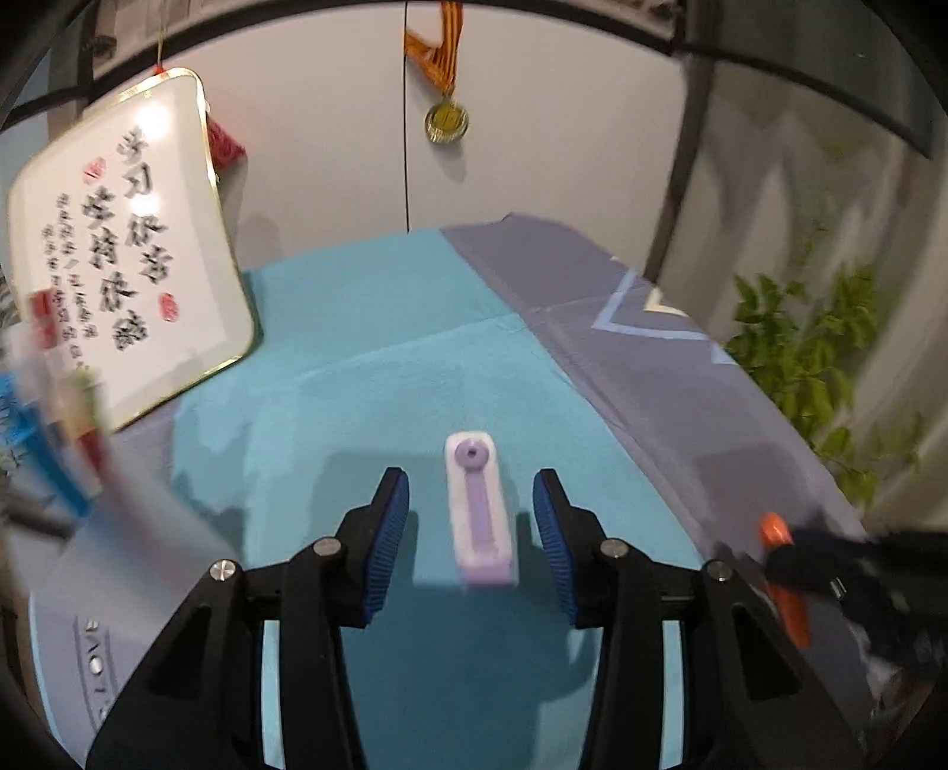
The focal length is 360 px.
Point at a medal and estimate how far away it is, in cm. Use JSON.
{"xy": [445, 121], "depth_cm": 40.4}
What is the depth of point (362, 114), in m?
0.37
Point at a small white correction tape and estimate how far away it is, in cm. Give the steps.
Location: (475, 496)
Endpoints: (450, 513), (504, 506)
Apparent size = sqrt((504 - 450)**2 + (513 - 506)**2) = 54 px
Real size ~ 2.2 cm
Distance from the camera = focal length * real size / apparent size = 360 * 2.2 / 54 = 14.7 cm
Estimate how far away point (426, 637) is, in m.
0.12
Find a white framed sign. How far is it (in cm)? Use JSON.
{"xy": [172, 292], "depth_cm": 17.2}
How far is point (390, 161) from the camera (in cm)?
43.7
